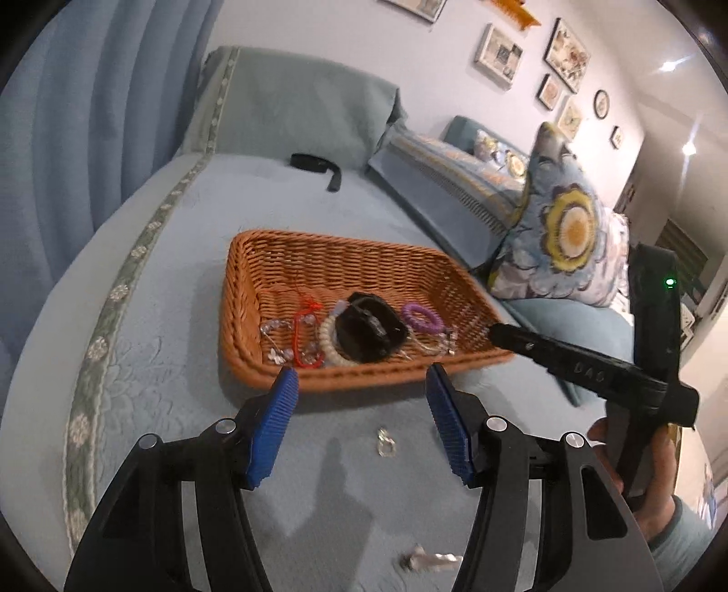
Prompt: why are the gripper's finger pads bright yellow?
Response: they aren't yellow, they're blue

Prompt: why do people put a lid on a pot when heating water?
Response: it keeps the heat in so the water boils faster.

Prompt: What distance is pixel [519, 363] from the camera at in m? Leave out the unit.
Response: 0.377

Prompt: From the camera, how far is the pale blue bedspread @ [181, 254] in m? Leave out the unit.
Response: 0.313

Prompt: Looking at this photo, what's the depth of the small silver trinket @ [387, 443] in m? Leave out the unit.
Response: 0.215

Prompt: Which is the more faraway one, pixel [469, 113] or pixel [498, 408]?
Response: pixel [469, 113]

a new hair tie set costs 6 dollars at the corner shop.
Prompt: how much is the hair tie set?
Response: 6 dollars

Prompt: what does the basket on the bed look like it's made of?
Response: it looks like woven wicker or something similar.

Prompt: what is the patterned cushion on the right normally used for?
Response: it's normally used for leaning on or resting against comfortably.

